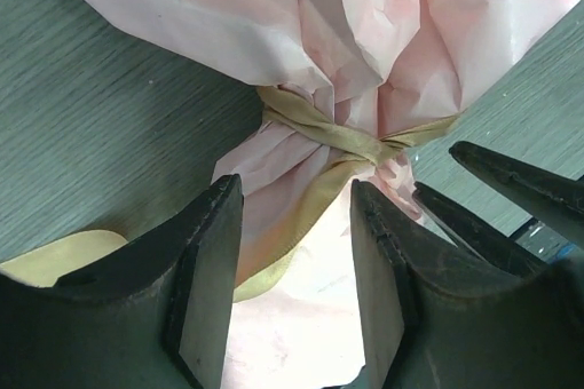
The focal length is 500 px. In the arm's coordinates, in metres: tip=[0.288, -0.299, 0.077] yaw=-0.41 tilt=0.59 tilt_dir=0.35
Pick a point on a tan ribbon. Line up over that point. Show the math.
Tan ribbon: pixel (368, 151)
Where the gripper would land: (269, 157)
Error right in the picture ≈ 0.028 m
Error up in the picture ≈ 0.003 m
Picture right, in the arm's axes = (cos(yaw), sin(yaw)) = (cos(-0.41), sin(-0.41)) = (0.917, -0.399)
Picture up, in the arm's axes = (-sin(yaw), cos(yaw)) = (0.399, 0.917)
Move = error right × picture right + error up × picture up = 0.028 × (0.917, -0.399) + 0.003 × (0.399, 0.917) = (0.027, -0.008) m
Target = tip + move = (0.288, -0.299) + (0.027, -0.008) = (0.315, -0.307) m
Distance to move = √(0.027² + (-0.008)²) = 0.028 m
Lined up before moving (within 0.02 m)? 0.028 ≥ 0.02, so no
